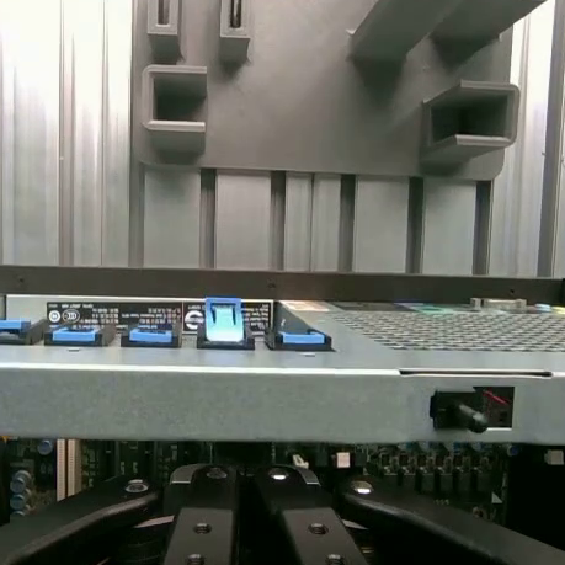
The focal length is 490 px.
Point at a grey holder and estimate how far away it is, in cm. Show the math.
Position in the image: (469, 121)
Endpoints: (422, 123), (515, 125)
Size in pixels = √((515 − 422)² + (125 − 123)²) = 93 px
Actual size ≈ 4.6 cm
Distance from the camera = focal length × actual size / size in pixels = 490 × 4.6 / 93 = 24.2 cm
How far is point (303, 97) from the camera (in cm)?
26.6
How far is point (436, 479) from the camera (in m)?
0.265
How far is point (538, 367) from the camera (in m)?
0.115
